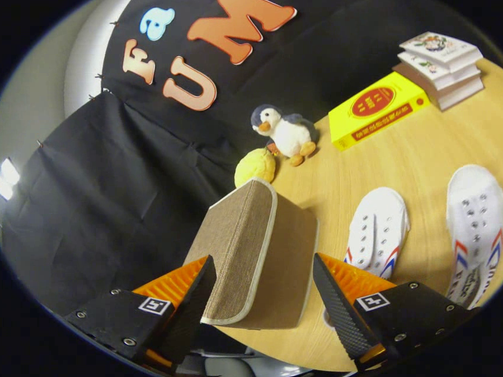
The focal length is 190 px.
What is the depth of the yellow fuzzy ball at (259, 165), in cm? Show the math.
Real size ≈ 13.9 cm
Opposite edges: (235, 169), (275, 164)
Apparent size = √((275 − 235)² + (169 − 164)²) = 40 px
Depth = focal length × real size ÷ apparent size = 190 × 13.9 ÷ 40 = 66.0 cm
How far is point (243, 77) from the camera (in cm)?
70.6
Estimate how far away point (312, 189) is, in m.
0.473
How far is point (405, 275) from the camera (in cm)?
16.3
